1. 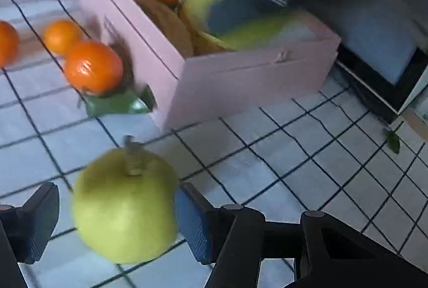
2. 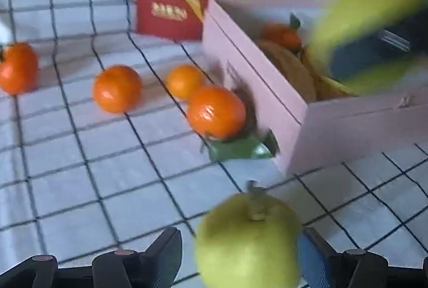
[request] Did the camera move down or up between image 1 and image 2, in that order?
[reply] Up
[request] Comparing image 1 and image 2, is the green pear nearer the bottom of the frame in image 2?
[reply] Yes
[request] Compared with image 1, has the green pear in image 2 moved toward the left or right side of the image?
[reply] Right
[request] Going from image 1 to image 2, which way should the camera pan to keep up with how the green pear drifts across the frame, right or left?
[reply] Right
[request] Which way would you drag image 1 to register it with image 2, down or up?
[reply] Down
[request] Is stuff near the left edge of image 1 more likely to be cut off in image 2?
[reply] No
